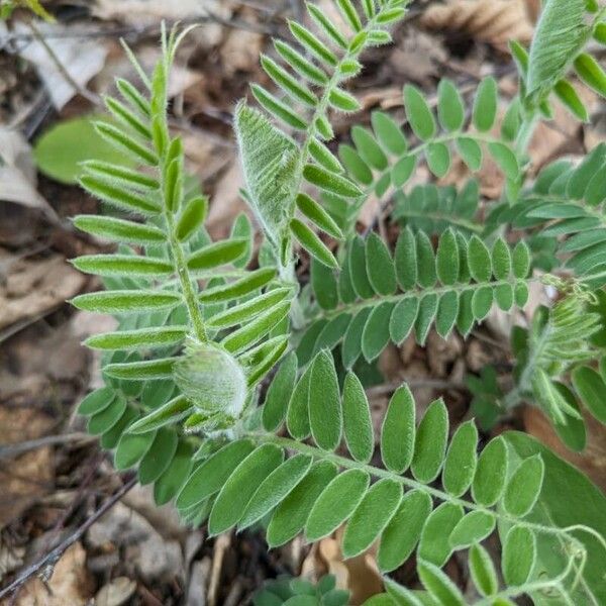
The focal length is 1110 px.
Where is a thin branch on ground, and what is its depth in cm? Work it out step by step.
Location: (64, 70)
Endpoints: (28, 25), (99, 106)
Size in pixels = sqrt((99 - 28)**2 + (106 - 25)**2) = 108 px
Physical size ~ 3.0 cm
Depth = focal length * physical size / size in pixels = 1110 * 3.0 / 108 = 30.8 cm
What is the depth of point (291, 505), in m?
0.189
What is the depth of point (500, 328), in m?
0.273
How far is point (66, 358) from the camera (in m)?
0.280
